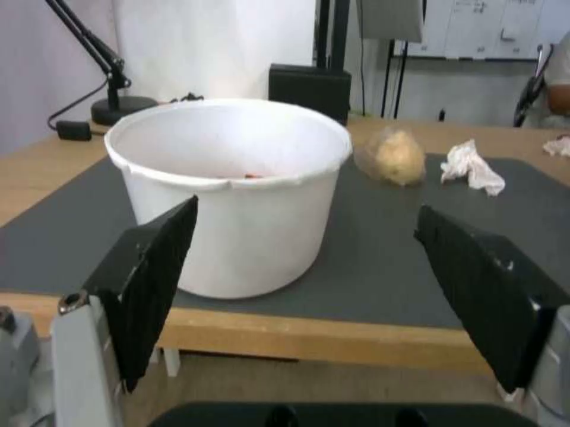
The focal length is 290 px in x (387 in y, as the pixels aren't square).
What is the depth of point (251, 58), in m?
0.804
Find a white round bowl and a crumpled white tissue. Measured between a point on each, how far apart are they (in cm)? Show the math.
White round bowl: at (234, 189), depth ≈ 19.6 cm
Crumpled white tissue: at (470, 166), depth ≈ 46.2 cm
Difference in the image plane ≈ 33.7 cm
Depth difference = 46.2 − 19.6 = 26.6 cm
Distance = √(difference in the image plane² + depth difference²) = √(33.7² + 26.6²) = 42.9 cm
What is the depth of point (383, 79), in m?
2.930
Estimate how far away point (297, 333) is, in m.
0.234
